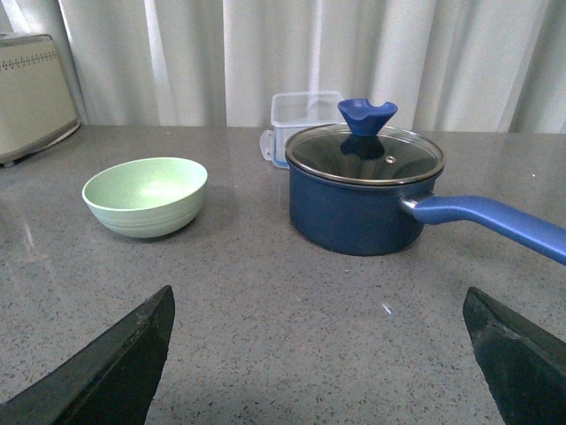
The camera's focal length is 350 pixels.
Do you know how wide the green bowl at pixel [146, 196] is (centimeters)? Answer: About 12.2 cm.
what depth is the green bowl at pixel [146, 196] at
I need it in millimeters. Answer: 444 mm from the camera.
